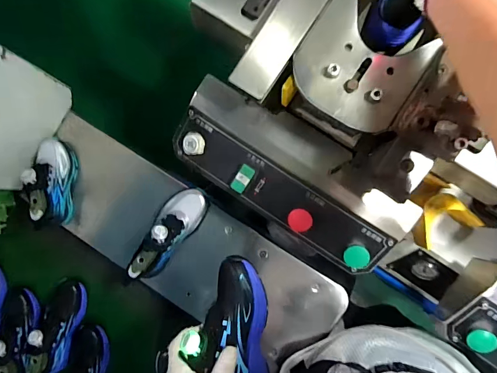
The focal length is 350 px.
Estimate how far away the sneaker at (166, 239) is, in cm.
73.6
